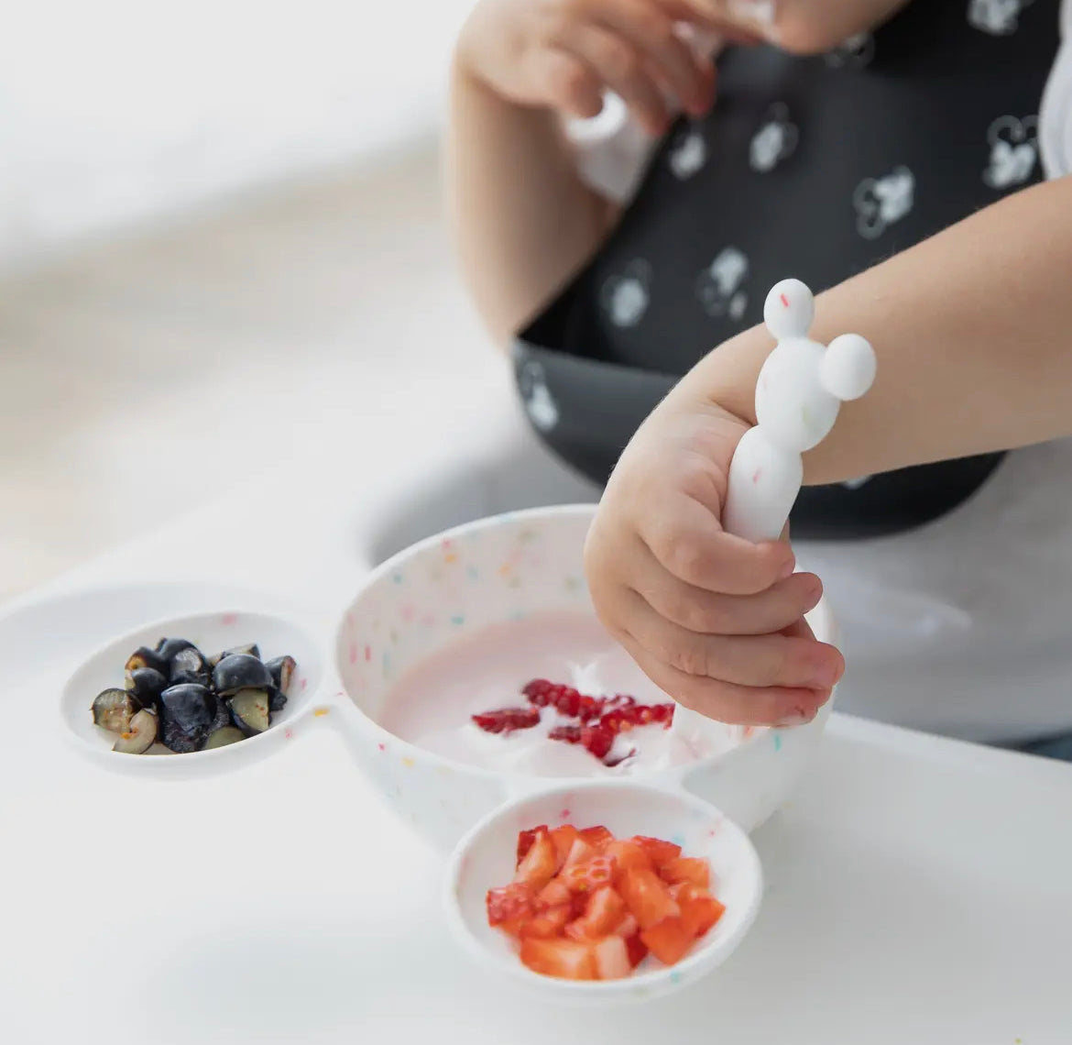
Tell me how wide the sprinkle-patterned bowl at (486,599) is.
The true width of the sprinkle-patterned bowl at (486,599) is 12.7 centimetres.
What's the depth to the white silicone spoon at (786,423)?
Looking through the camera, the white silicone spoon at (786,423) is about 44.2 centimetres away.
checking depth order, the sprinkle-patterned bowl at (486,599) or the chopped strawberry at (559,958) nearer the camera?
Comparing how far the sprinkle-patterned bowl at (486,599) and the chopped strawberry at (559,958) are from the camera, the nearer is the chopped strawberry.
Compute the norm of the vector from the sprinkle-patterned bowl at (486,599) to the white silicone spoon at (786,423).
The distance from the sprinkle-patterned bowl at (486,599) to the white silicone spoon at (786,423) is 16.5 centimetres.
